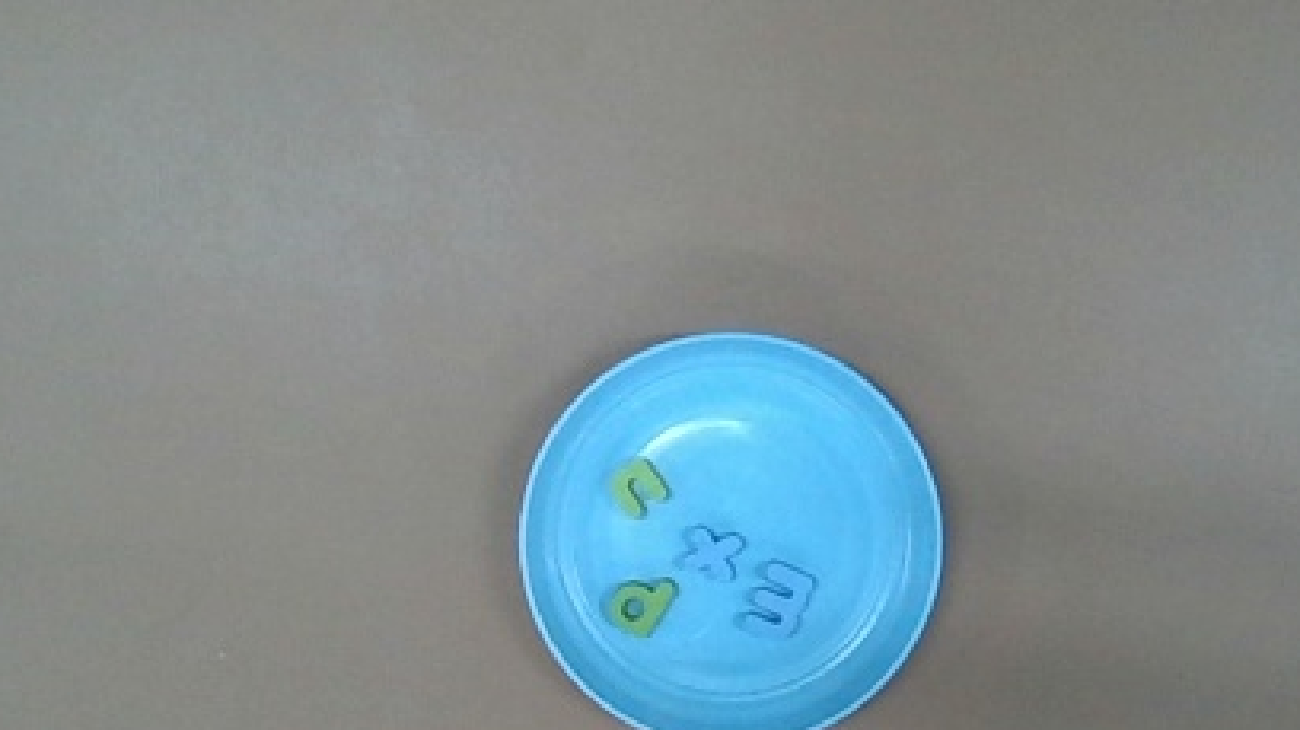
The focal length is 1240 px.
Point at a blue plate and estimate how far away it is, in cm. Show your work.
Location: (731, 508)
Edge pixels: (520, 541), (941, 541)
Span in pixels = 941 - 520 = 421 px
Physical span ~ 20.0 cm
Distance from the camera = focal length * physical span / span in pixels = 1240 * 20.0 / 421 = 58.9 cm
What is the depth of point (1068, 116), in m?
0.580
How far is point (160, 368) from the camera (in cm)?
60.0
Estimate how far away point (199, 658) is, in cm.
62.0
